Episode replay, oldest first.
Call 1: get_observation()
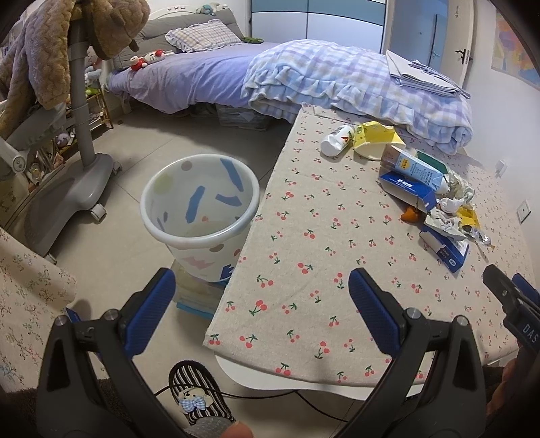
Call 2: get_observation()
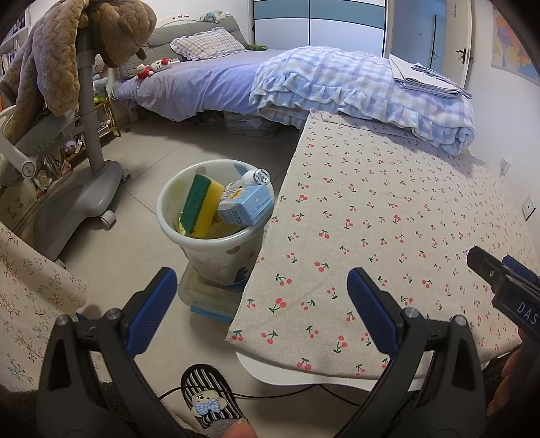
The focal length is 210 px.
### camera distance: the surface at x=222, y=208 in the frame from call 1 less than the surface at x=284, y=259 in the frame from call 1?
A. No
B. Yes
A

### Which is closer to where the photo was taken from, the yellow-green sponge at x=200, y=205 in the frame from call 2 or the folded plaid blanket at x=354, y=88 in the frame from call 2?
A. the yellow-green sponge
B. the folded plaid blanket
A

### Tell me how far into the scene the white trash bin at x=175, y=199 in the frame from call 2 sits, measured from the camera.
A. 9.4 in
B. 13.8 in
B

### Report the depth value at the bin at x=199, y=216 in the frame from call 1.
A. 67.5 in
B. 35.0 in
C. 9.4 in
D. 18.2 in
D

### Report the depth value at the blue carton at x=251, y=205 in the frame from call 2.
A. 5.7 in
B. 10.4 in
B

